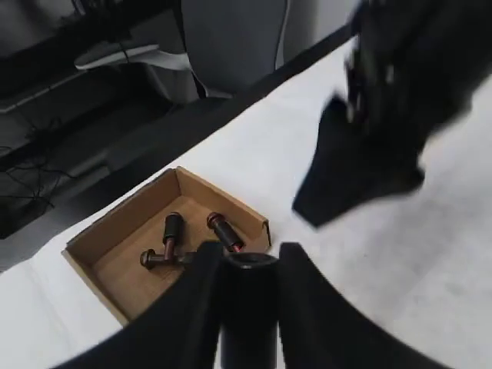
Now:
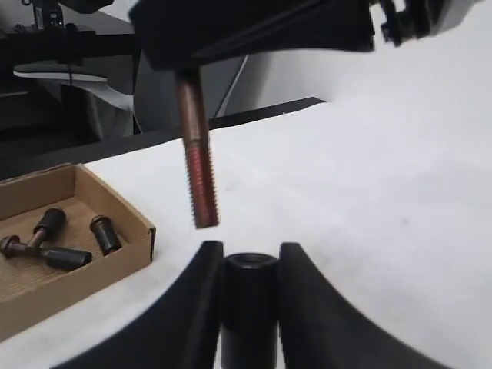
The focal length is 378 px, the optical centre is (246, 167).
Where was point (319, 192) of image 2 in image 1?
hidden
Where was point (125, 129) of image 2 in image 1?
[187, 85]
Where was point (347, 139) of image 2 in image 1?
hidden
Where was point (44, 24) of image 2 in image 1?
[85, 8]
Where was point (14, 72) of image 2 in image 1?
[77, 66]
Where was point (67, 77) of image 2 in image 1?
[122, 56]
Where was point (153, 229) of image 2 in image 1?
[266, 222]
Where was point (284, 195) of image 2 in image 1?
hidden
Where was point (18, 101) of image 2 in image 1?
[82, 81]
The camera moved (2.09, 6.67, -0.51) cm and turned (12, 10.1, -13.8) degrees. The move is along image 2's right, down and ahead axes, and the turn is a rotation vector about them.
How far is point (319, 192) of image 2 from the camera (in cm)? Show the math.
Match in image 1: hidden, so can't triangulate
Depth by eye ≈ 51.8 cm
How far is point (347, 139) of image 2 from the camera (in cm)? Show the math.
Match in image 1: hidden, so can't triangulate
Depth by eye ≈ 69.4 cm
